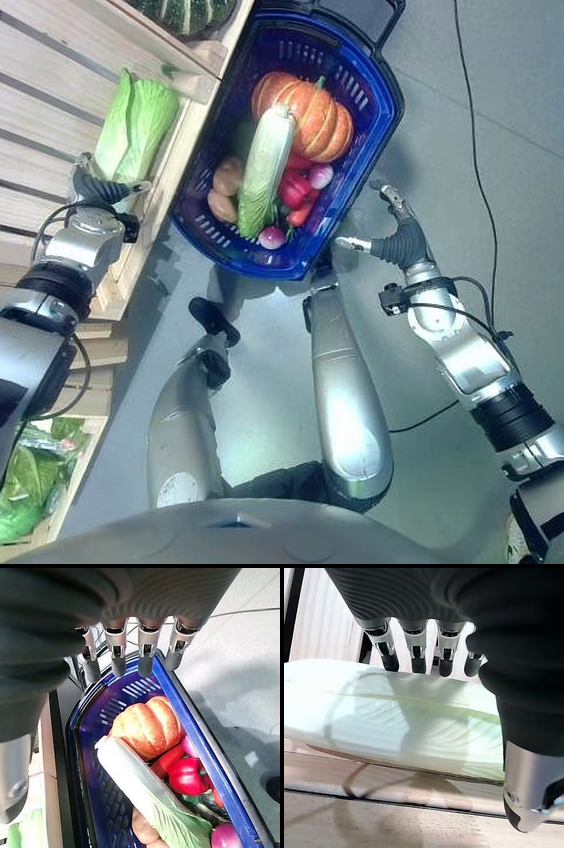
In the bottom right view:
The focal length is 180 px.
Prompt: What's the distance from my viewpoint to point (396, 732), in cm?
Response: 11.9

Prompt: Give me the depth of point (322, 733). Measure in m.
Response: 0.118

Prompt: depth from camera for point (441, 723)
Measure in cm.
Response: 11.7

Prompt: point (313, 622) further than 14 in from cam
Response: no

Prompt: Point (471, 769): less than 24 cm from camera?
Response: yes

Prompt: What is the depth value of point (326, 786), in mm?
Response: 105

